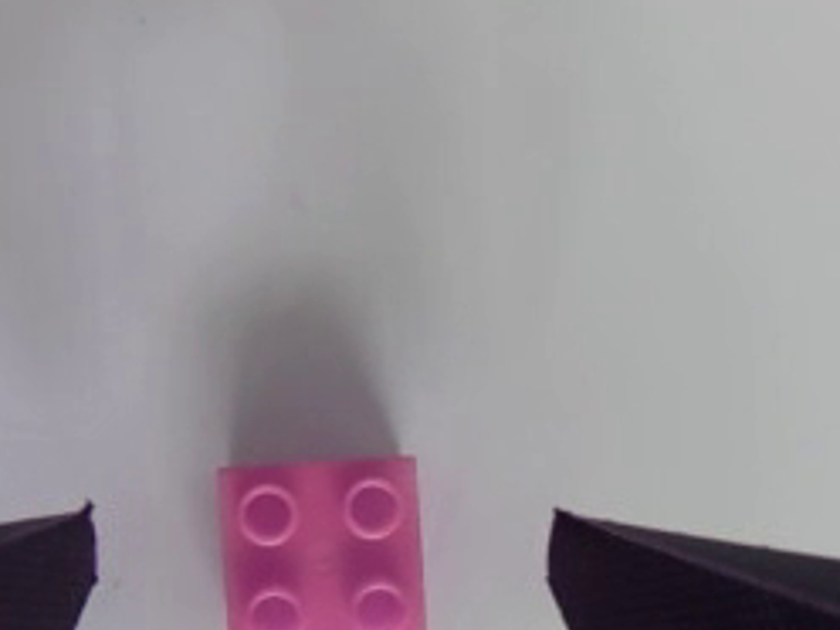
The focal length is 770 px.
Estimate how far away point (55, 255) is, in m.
0.144
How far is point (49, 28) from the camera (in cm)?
15.3
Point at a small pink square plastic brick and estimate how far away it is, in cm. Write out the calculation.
Pixel: (320, 526)
Edges: (226, 564), (419, 551)
Apparent size = √((419 − 226)² + (564 − 551)²) = 193 px
Actual size ≈ 3.0 cm
Distance = focal length × actual size ÷ apparent size = 770 × 3.0 ÷ 193 = 12.0 cm
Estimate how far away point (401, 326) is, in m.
0.144
